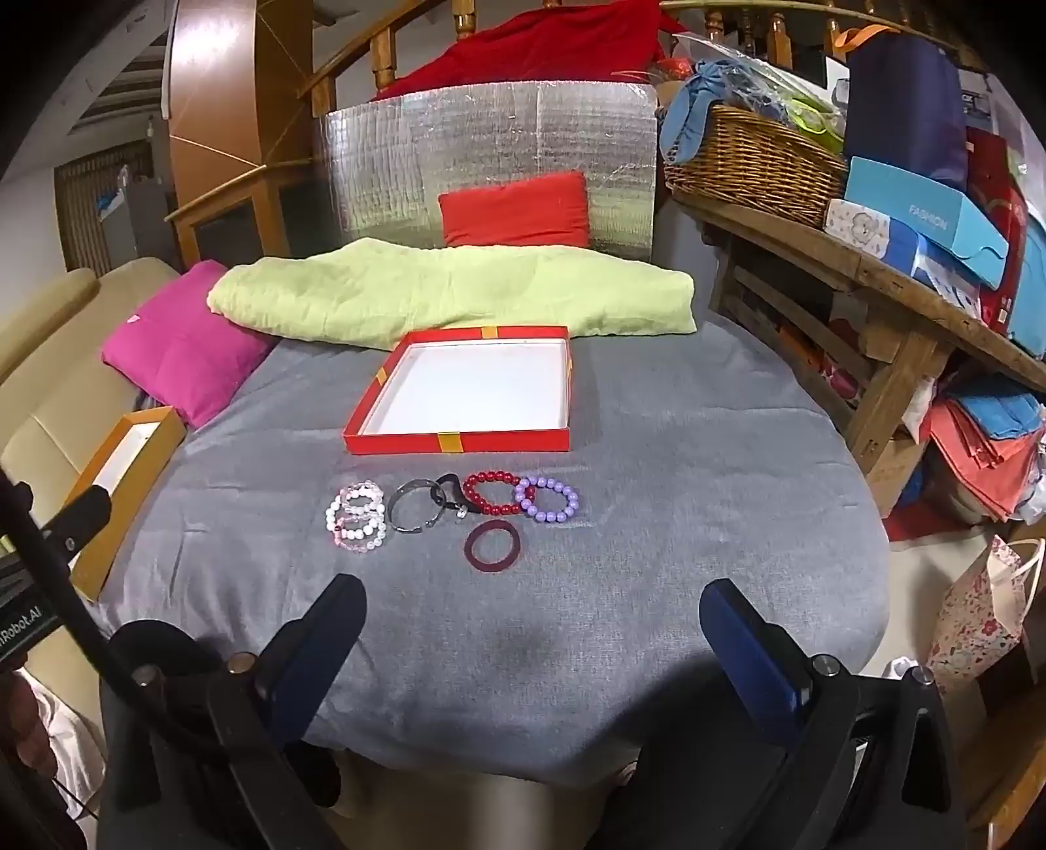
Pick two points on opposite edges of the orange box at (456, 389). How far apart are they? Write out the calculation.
True size ≈ 27.8 cm
Endpoints: (365, 391), (570, 388)
Size in pixels = √((570 − 365)² + (391 − 388)²) = 205 px
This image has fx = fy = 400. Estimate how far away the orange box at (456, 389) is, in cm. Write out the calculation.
Distance = focal length × true size ÷ size in pixels = 400 × 27.8 ÷ 205 = 54.2 cm
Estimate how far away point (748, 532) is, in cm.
34.5
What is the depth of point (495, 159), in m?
0.894
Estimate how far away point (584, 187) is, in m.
0.924
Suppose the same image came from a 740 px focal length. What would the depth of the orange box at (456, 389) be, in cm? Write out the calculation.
Distance = focal length × true size ÷ size in pixels = 740 × 27.8 ÷ 205 = 100.4 cm
